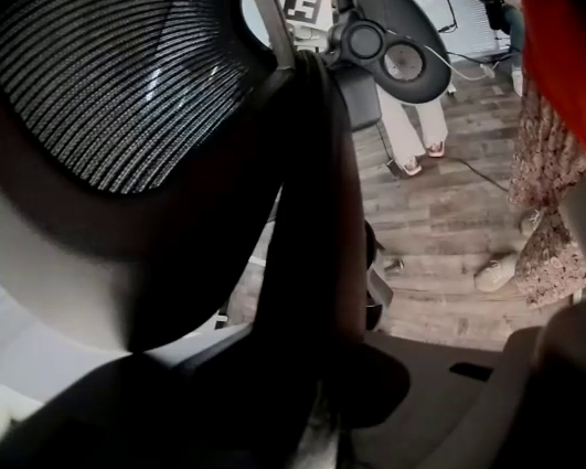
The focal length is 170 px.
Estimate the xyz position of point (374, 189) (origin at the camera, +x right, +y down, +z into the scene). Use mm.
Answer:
(564, -317, 1081)

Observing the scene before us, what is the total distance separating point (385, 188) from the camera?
1024 millimetres

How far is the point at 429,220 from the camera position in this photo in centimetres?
76.0

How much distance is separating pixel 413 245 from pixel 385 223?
0.218 m

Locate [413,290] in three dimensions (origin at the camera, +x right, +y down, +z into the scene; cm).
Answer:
(60.4, 27.3, 70.7)

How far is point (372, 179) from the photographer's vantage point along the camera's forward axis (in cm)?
112.3

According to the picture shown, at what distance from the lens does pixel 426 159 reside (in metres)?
0.859

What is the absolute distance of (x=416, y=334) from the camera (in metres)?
0.611

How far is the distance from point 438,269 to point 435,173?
566 millimetres

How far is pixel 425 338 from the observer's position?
575 millimetres

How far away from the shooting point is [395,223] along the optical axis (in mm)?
901

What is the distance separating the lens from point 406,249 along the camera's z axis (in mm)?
806

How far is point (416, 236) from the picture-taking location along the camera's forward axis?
78.8cm

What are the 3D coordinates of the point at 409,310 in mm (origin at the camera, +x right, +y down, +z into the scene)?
(580, 366, 680)
